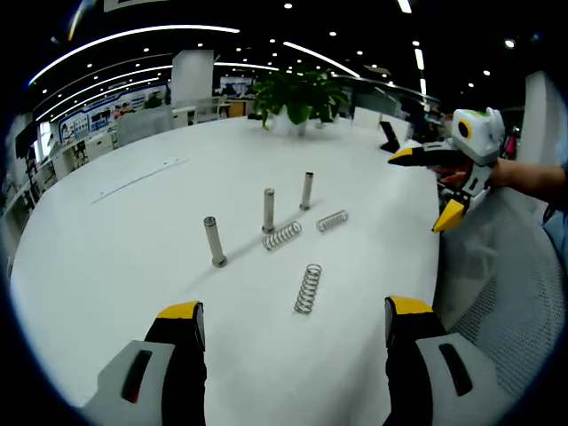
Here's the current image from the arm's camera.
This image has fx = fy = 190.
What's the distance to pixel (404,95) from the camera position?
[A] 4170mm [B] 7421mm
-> A
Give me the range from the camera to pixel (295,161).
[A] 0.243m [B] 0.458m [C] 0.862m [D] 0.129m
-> B
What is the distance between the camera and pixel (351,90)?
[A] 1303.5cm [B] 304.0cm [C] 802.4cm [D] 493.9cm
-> D
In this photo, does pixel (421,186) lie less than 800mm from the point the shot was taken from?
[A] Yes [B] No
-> A
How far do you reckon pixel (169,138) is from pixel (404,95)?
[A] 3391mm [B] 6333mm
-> B
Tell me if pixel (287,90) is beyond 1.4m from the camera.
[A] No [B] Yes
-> A
